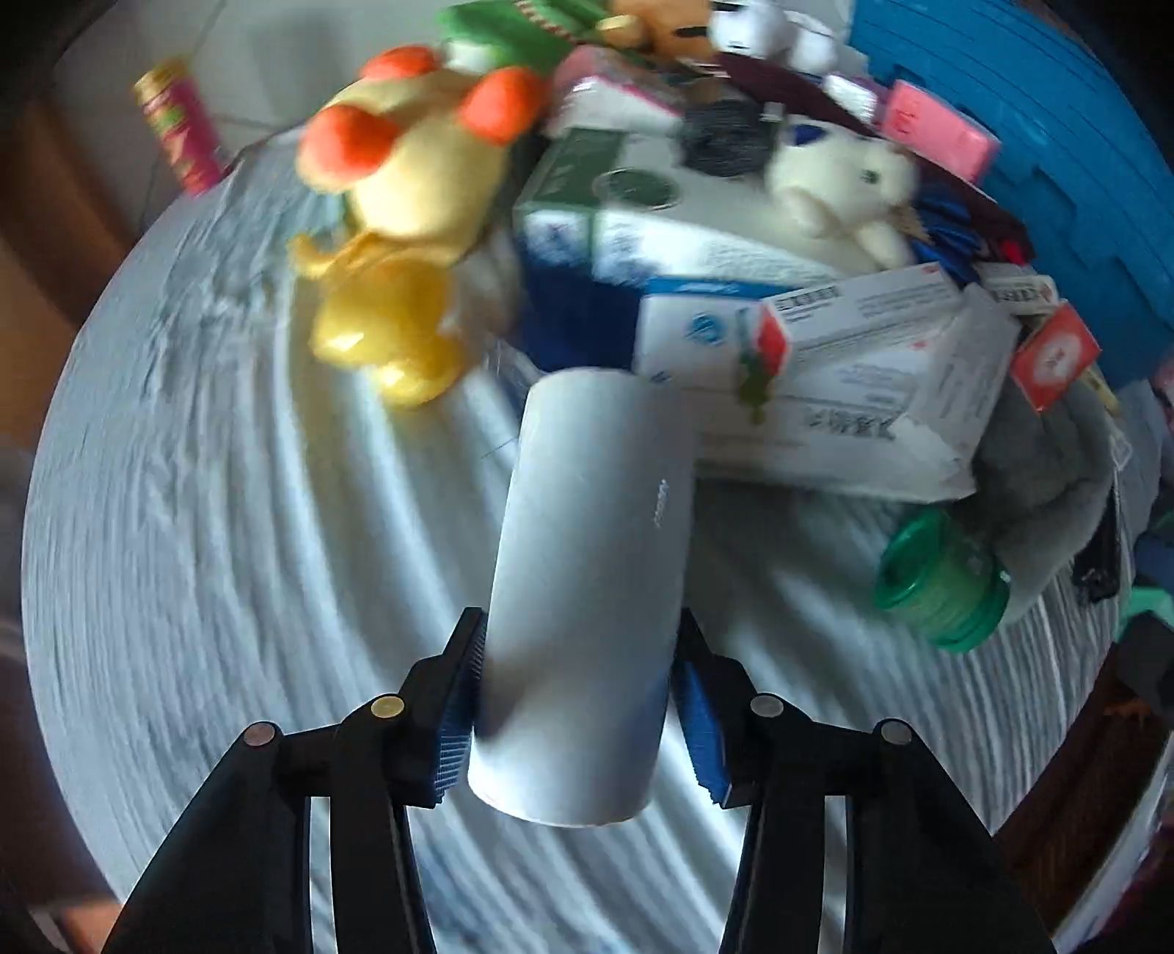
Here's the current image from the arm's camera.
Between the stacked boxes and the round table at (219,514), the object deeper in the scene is the round table.
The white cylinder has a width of 4cm.
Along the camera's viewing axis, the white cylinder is 9cm out.
